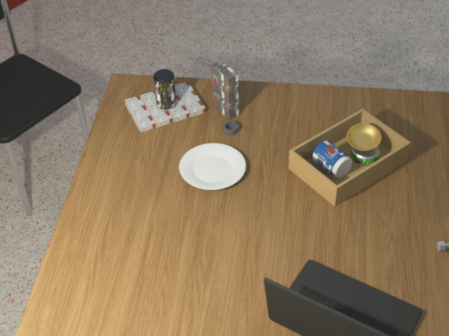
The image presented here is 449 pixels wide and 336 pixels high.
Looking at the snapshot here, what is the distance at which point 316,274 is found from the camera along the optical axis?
197.8cm

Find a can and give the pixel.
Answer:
(165, 89)

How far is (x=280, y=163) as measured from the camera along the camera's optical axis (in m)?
2.294

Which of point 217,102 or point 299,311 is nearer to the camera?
point 299,311

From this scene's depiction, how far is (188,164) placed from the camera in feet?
7.498

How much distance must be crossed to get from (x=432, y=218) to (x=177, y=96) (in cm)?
91.4

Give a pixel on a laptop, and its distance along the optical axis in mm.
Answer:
[340, 299], 1921 mm

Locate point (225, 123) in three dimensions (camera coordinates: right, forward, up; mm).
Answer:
(3, 2402, 141)

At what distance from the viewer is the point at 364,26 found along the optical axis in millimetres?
4258

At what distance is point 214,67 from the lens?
2.368m

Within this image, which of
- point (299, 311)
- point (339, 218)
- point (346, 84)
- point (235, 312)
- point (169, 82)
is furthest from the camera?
point (346, 84)

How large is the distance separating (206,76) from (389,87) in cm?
94.5

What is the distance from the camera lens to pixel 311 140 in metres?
2.254

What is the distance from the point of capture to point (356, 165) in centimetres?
227.6

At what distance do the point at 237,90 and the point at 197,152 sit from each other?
0.794 ft

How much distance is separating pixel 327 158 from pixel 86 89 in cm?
202.0

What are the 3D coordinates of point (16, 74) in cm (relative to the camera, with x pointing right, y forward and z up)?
(-89.6, 326.2, 40.3)

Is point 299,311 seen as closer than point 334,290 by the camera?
Yes

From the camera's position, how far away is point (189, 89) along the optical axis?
2.529 meters
